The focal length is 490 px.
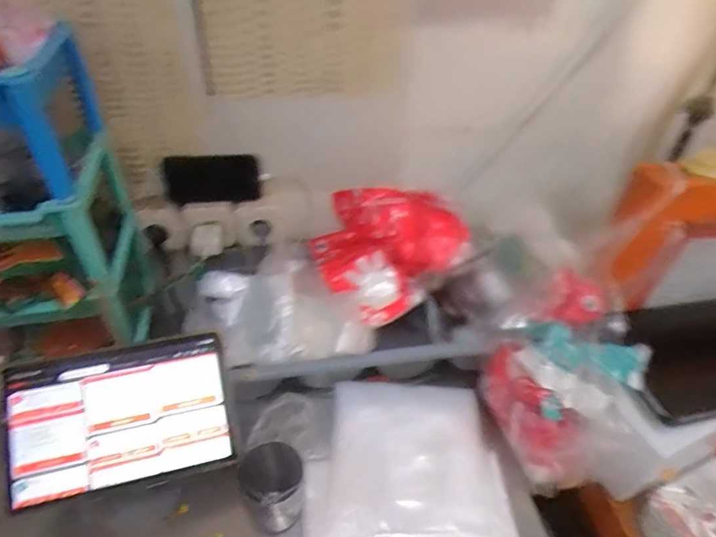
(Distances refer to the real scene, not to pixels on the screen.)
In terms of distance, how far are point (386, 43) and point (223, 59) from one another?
253mm

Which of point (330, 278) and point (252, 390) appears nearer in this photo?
point (252, 390)

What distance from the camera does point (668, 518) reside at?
591 mm

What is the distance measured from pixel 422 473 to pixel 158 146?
25.46 inches

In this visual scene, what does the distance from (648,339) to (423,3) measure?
615 millimetres

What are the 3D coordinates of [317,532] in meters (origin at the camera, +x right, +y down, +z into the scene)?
(-0.049, 0.319, 0.592)

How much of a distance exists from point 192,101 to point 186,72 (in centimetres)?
5.2

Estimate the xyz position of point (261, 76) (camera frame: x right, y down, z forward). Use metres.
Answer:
(-0.144, -0.288, 0.747)

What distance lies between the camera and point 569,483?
2.045ft

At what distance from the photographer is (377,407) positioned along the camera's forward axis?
71.6 centimetres

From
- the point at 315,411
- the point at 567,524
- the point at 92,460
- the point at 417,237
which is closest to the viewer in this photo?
the point at 92,460

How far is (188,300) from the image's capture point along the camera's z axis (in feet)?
2.650

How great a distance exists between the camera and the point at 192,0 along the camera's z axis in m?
0.652

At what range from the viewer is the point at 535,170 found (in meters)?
0.907

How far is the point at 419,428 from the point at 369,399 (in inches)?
3.39

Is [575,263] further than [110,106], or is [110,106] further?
[110,106]

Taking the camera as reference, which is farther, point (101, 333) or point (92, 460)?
point (101, 333)

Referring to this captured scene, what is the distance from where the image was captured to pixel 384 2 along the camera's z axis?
73.7 centimetres

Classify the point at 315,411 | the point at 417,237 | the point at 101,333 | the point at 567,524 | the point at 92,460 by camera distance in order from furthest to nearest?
the point at 567,524, the point at 417,237, the point at 101,333, the point at 315,411, the point at 92,460

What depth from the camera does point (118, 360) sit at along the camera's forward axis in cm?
62.6

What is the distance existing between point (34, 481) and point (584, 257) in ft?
2.335

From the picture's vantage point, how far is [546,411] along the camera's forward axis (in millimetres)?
596

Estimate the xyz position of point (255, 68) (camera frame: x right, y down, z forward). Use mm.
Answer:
(-151, -296, 736)
